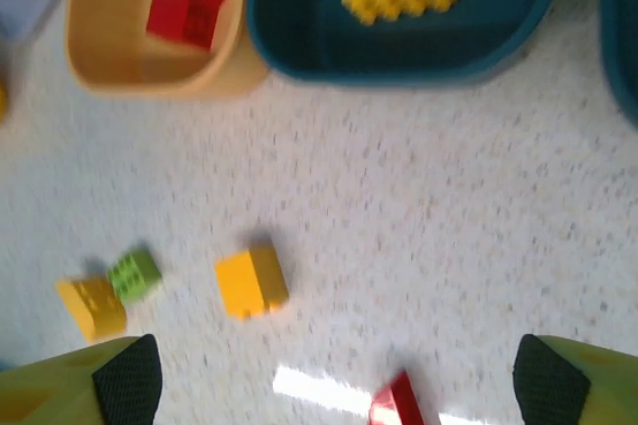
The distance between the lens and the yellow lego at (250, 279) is 29 cm.
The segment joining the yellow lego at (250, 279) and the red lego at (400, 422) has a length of 12 cm.
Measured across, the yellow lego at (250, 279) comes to 4 cm.
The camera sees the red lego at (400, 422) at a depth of 25 cm.
